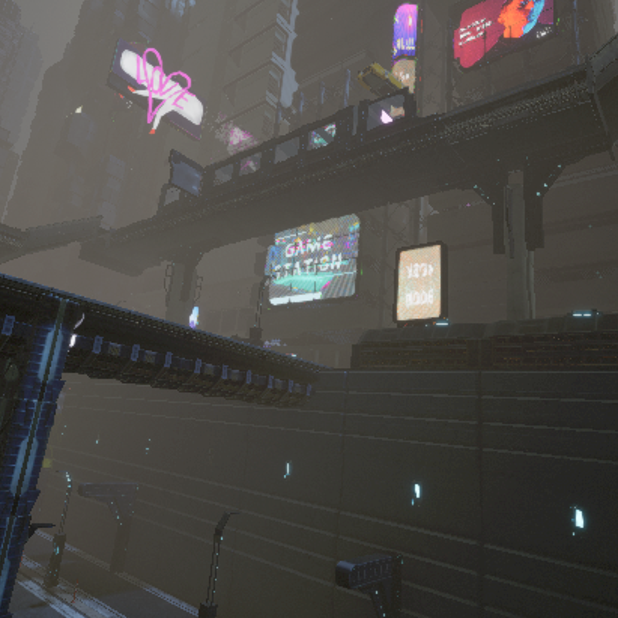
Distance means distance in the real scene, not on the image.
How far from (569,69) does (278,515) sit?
23.2m

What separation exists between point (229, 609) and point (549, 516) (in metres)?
15.6

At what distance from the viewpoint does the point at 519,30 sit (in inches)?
1249

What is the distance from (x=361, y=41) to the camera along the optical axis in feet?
147

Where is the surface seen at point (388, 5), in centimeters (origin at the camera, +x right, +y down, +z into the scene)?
(700, -2713, 4237)

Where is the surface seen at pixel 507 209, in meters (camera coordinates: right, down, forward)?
(8.90, -4.53, 22.07)

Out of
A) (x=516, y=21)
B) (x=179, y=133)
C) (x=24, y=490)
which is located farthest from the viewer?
(x=179, y=133)

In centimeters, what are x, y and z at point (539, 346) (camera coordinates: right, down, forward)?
(842, 134, 1824)

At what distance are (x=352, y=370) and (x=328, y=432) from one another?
119 inches

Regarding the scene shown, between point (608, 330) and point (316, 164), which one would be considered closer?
point (608, 330)

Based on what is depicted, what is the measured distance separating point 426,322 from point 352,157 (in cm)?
1037

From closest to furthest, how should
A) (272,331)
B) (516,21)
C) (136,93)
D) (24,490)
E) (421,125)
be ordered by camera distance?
1. (24,490)
2. (421,125)
3. (516,21)
4. (272,331)
5. (136,93)

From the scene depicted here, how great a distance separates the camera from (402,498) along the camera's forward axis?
64.4 ft

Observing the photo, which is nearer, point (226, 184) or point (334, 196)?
point (334, 196)

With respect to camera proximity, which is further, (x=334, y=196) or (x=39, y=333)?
(x=334, y=196)

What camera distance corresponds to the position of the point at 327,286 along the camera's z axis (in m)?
38.2

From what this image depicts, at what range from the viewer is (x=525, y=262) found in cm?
2247

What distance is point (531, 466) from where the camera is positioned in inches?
667

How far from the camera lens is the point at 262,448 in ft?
81.0

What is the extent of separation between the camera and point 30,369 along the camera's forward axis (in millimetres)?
13153

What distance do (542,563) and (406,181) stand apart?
1911cm

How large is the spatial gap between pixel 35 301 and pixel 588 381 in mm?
17462

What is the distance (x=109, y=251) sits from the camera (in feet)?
143
